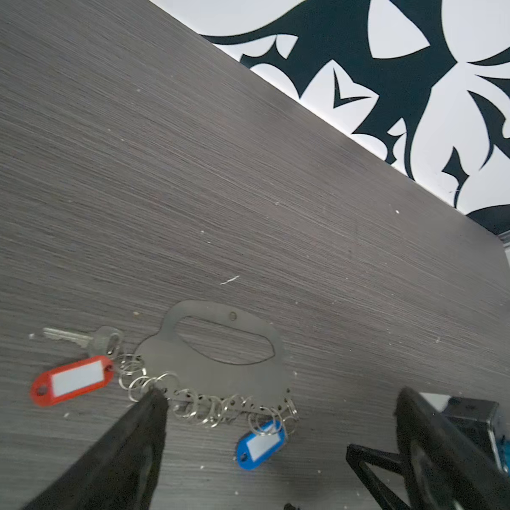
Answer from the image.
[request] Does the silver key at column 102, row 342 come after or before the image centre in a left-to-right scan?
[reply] before
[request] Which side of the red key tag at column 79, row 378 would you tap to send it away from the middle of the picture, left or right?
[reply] right
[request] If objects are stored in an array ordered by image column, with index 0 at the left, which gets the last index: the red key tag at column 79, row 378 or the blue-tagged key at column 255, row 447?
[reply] the blue-tagged key
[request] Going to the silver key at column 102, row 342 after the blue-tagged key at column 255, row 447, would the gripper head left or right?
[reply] left
